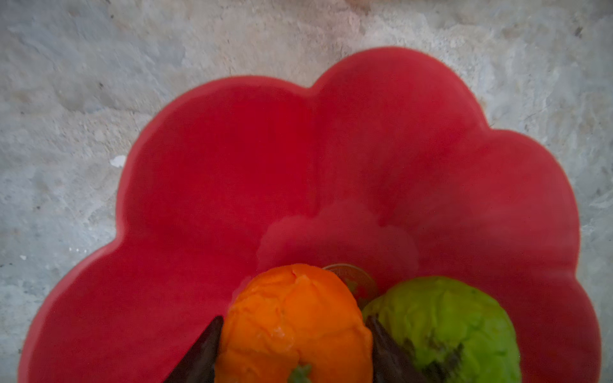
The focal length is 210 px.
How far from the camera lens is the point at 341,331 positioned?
7.4 cm

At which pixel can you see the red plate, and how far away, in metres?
[265,165], 0.110 metres

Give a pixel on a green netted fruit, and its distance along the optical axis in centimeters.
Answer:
[444,324], 8.6 centimeters

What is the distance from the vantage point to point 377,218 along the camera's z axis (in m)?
0.14

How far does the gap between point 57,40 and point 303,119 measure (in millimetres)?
141

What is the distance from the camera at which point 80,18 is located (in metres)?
0.12

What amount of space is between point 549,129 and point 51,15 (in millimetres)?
341

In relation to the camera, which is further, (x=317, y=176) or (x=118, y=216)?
(x=317, y=176)

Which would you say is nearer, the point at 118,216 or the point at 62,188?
the point at 118,216

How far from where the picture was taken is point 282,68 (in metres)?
0.14

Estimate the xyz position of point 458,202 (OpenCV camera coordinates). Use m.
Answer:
(0.095, -0.002, 0.125)

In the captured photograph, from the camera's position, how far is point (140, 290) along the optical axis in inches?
3.74

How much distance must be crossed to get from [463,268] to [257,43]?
18.4cm

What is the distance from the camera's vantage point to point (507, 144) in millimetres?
104

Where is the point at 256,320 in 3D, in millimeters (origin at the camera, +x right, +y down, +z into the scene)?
(-13, 36, 73)

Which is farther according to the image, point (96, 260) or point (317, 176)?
point (317, 176)

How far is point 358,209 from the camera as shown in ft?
0.46

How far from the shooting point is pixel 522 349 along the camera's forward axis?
4.88 inches
